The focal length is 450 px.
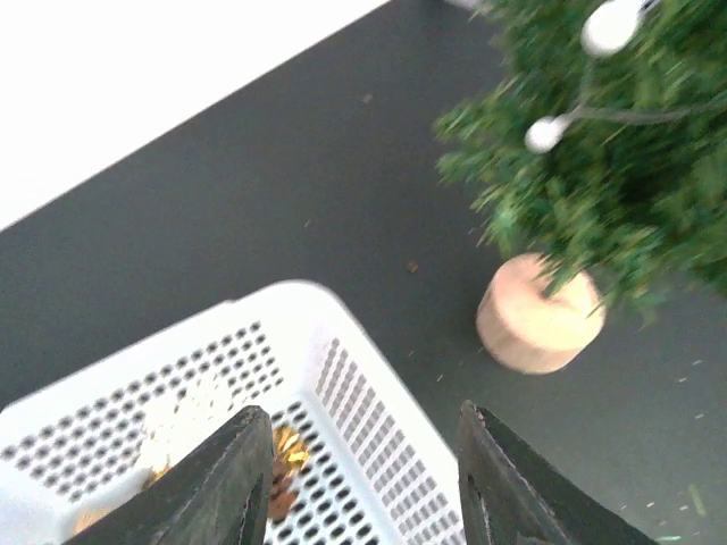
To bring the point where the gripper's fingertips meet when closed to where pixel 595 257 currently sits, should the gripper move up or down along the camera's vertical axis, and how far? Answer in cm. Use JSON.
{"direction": "up", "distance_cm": 4.1}

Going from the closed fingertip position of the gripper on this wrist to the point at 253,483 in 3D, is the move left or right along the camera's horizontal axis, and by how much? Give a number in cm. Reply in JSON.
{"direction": "left", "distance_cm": 2.1}

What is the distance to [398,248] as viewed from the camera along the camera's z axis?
0.460 m

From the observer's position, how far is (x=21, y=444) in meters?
0.260

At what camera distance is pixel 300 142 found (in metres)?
0.544

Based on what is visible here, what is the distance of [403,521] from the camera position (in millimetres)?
294

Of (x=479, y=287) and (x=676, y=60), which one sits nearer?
(x=676, y=60)

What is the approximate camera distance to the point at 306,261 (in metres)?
0.447

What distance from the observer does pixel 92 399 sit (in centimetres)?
26.7

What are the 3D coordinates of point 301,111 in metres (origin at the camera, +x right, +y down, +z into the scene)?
(-0.083, -0.212, 0.576)

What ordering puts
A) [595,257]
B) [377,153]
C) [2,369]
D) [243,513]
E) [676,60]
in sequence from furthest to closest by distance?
[377,153], [2,369], [595,257], [676,60], [243,513]

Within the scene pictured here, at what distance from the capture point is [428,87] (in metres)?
0.615

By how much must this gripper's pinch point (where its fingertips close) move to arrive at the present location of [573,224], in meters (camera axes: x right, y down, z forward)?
(0.090, -0.056, 0.099)

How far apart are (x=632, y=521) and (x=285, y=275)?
349 millimetres

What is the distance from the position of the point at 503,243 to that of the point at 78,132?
0.468 meters

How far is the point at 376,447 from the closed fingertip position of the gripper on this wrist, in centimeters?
21.8

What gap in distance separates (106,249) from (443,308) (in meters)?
0.342

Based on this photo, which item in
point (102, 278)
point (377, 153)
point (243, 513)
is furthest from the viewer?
point (377, 153)

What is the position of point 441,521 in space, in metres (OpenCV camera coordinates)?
(0.044, 0.142, 0.256)

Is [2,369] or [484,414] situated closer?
[484,414]

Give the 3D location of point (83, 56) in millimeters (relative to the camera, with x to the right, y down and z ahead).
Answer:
(-273, -212, 426)

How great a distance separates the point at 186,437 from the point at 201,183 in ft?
0.967

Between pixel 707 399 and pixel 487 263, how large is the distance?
0.723 ft

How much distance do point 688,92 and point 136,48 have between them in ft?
1.641

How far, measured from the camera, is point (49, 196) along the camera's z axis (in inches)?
18.75

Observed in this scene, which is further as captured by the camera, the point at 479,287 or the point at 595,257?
the point at 479,287

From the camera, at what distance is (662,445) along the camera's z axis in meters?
0.358
